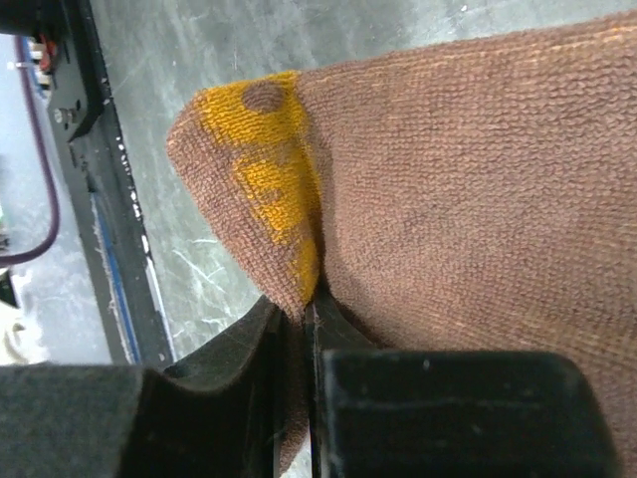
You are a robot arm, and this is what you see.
[request] What's the depth of the spot at (213, 187) in this frame, in centimeters? Tell me briefly.
[reply] 11.9 cm, roughly.
[request] Between the spot at (190, 416) and the spot at (275, 112), which is at greater depth? Answer in a sentence.
[reply] The spot at (275, 112) is farther.
[request] whats closer to the camera the spot at (175, 44) or the spot at (98, 135)
Answer in a sentence.
[reply] It looks like the spot at (175, 44) is nearer.
[request] Tell me which of the spot at (86, 215) and the spot at (318, 176) is more distant from the lens. Answer in a sentence.
[reply] The spot at (86, 215) sits farther back.
